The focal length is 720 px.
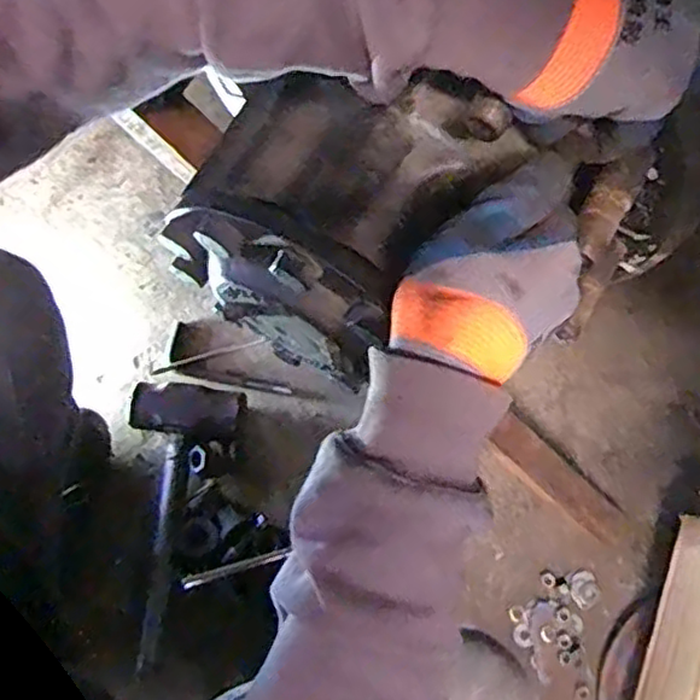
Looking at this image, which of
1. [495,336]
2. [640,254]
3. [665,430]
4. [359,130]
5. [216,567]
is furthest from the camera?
[665,430]

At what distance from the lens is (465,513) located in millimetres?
345

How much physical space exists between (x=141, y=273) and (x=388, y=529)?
0.83 meters

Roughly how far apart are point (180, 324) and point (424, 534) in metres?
0.77

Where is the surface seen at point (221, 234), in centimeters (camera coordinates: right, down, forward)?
(-7.4, -6.7, 41.6)

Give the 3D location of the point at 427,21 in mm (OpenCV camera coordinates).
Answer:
(28, -116, 255)

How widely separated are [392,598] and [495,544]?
25.27 inches

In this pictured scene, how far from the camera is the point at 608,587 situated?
36.99 inches

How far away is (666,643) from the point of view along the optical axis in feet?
2.80

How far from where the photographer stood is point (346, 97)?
422mm

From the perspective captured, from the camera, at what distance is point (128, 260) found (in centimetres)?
108.1

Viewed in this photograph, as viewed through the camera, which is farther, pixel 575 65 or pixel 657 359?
pixel 657 359

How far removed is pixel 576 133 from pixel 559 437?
2.260 feet

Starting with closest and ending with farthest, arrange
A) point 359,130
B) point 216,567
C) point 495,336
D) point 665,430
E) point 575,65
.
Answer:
point 575,65, point 495,336, point 359,130, point 216,567, point 665,430

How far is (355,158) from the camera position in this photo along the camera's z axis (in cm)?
41.0

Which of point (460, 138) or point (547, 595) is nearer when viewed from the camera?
point (460, 138)

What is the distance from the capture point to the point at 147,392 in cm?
94.4

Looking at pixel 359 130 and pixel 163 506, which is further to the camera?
pixel 163 506

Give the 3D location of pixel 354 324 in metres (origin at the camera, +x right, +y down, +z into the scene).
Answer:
(0.002, -0.015, 0.416)

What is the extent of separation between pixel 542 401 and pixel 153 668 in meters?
0.59

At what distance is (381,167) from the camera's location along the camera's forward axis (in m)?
0.41

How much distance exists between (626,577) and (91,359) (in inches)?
30.80

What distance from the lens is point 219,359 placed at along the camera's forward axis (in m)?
1.00
